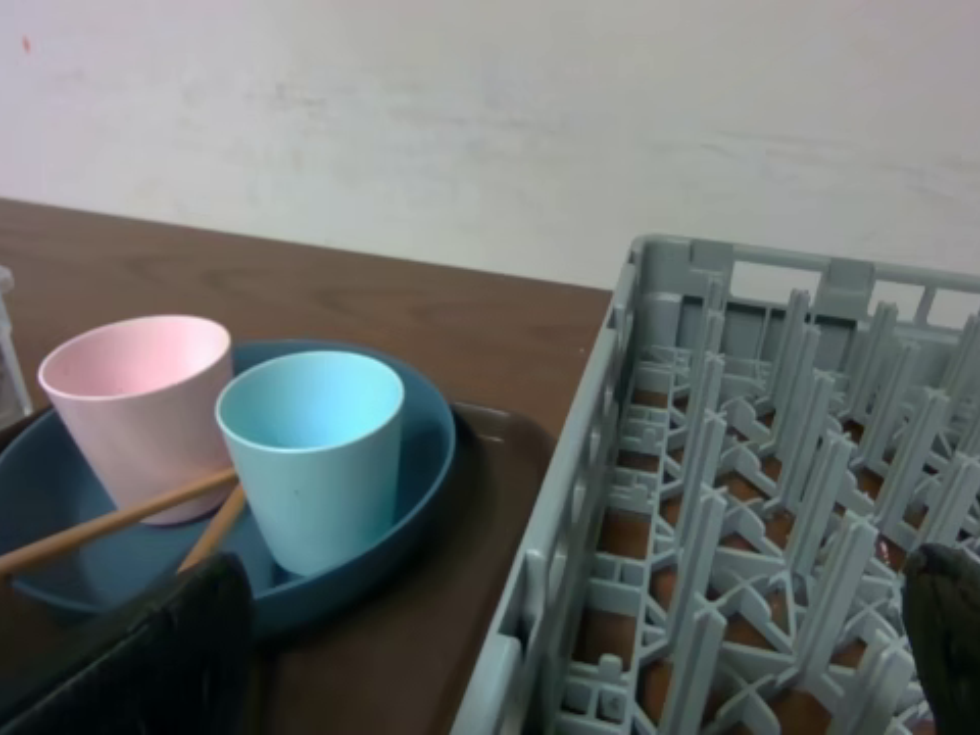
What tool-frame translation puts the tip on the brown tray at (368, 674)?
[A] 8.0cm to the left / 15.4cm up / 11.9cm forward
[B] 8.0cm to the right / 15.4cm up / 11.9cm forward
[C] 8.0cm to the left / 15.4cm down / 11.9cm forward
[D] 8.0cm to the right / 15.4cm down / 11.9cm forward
[C]
